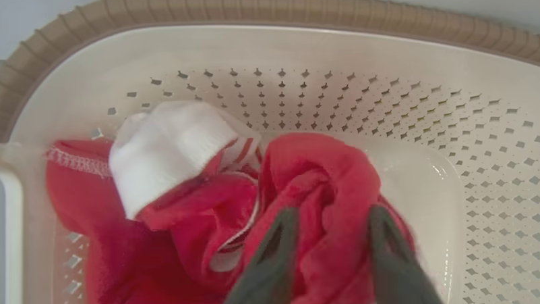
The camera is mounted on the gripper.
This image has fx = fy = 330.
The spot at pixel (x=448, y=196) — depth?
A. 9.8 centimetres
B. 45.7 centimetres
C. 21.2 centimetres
C
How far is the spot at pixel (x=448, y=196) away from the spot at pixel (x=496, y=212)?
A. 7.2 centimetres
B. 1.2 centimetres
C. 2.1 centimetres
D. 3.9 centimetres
D
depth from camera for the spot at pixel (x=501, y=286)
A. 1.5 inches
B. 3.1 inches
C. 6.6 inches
C
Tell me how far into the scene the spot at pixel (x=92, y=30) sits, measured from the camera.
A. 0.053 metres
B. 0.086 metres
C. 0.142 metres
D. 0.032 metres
C
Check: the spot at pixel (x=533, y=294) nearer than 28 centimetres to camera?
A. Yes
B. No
A
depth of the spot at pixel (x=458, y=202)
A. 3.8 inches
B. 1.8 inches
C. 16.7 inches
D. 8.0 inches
D
